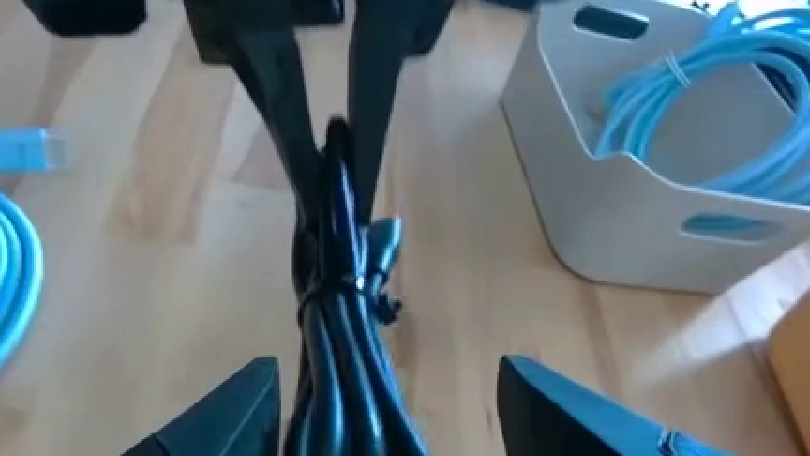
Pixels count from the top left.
Going by the picture, should the white bin located at 617,207 be shifted right or left to make it less off-centre? Format: JSON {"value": "left"}
To slip past the white bin located at 617,207 without contact, should the gripper travel along the left or right part of the frame? Format: JSON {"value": "left"}
